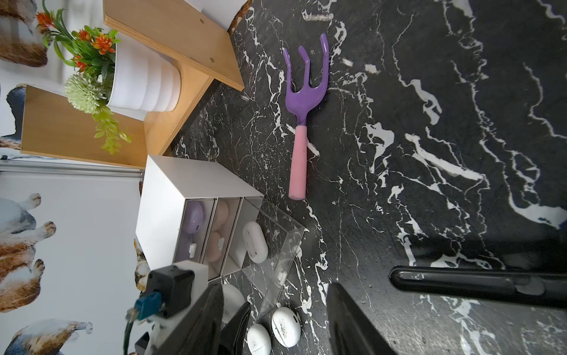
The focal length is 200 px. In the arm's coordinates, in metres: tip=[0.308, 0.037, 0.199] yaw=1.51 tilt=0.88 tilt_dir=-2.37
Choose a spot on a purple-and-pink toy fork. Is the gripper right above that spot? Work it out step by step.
Purple-and-pink toy fork: pixel (302, 101)
Spot straight below the gripper: (381, 237)
Offset right in the image ~ -0.101 m
Offset up in the image ~ 0.179 m
Image right, in the arm's axes = (cos(yaw), sin(yaw)) = (cos(1.51), sin(1.51)) = (0.061, 0.998)
Image up, in the arm's axes = (-sin(yaw), cos(yaw)) = (-0.998, 0.061)
Move = offset right * image right + offset up * image up = -0.101 * (0.061, 0.998) + 0.179 * (-0.998, 0.061) = (-0.185, -0.090) m
Target = tip + move = (0.308, 0.037) + (-0.185, -0.090) = (0.123, -0.053) m
Distance to move = sqrt((-0.185)**2 + (-0.090)**2) = 0.206 m
Lined up (within 0.02 m)? 0.206 >= 0.02, so no
